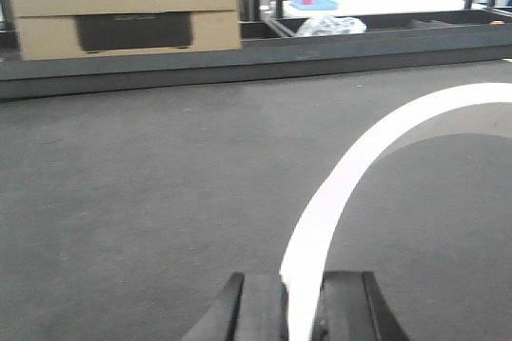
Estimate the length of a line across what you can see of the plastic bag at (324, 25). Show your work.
True size ≈ 26.6 cm
Edge pixels: (300, 27), (364, 23)
Apparent size = sqrt((364 - 300)^2 + (27 - 23)^2) = 64 px
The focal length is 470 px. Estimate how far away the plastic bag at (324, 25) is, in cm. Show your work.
Distance = focal length * true size / apparent size = 470 * 26.6 / 64 = 195.3 cm
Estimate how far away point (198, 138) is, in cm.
81.0
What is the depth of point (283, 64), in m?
1.099
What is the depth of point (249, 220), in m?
0.581
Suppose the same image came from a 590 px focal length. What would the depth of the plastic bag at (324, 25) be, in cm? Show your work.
Distance = focal length * true size / apparent size = 590 * 26.6 / 64 = 245.2 cm
